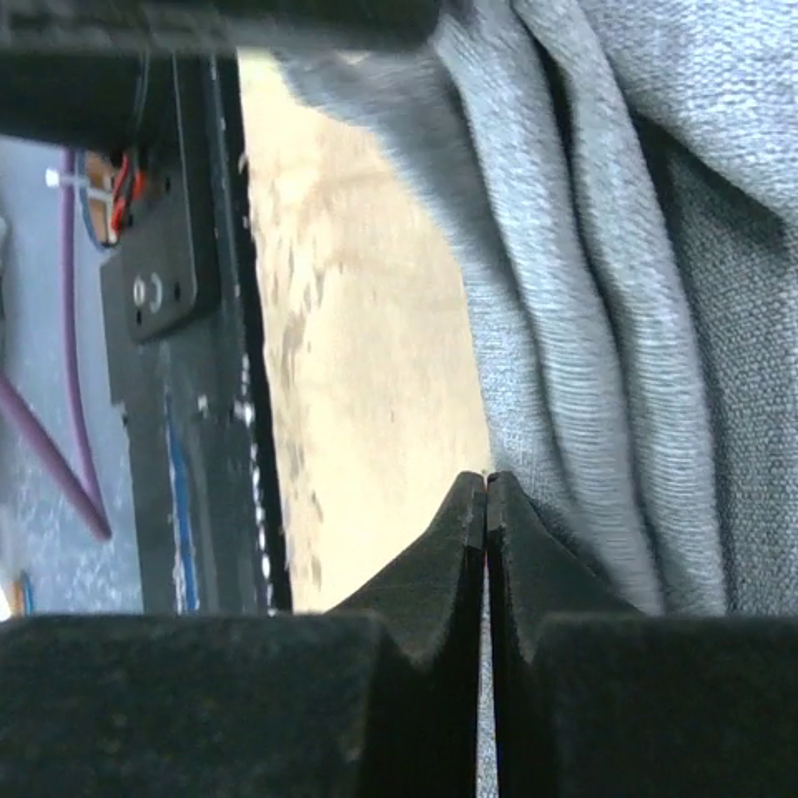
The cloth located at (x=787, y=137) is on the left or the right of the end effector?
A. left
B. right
B
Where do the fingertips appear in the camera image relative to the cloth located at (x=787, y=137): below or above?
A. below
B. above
A
